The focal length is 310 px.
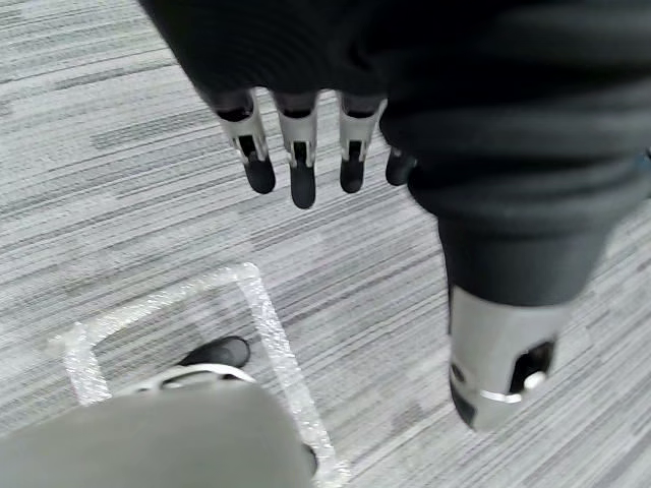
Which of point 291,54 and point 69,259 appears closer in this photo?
point 291,54

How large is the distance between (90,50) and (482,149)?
29.20 inches

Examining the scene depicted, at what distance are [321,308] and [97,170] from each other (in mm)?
447

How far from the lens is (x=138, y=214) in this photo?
51.7cm

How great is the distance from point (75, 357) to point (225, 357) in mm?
221

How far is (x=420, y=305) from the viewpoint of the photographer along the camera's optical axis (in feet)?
2.066

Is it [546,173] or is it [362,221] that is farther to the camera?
[362,221]

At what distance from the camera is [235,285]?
1.773 ft

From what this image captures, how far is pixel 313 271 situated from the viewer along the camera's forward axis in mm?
580

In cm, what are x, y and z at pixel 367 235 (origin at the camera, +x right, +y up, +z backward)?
(6.7, 3.3, -62.1)

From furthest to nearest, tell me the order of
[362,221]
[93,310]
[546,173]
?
1. [362,221]
2. [93,310]
3. [546,173]

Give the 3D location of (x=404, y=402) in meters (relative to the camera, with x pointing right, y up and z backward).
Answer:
(0.134, -0.290, -0.592)

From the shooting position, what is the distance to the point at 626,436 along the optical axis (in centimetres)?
73.9

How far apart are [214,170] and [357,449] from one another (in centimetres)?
57.1

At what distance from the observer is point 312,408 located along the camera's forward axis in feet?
1.793

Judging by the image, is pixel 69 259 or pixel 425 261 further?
pixel 425 261

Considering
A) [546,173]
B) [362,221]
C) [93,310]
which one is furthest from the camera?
[362,221]

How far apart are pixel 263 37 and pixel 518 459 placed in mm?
853

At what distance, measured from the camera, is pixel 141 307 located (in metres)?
0.500

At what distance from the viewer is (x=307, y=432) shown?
1.768 feet

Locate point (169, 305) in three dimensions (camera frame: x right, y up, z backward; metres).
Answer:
(-0.275, -0.090, -0.510)

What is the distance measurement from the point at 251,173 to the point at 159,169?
467 mm

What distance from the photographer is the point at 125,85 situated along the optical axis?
540 mm
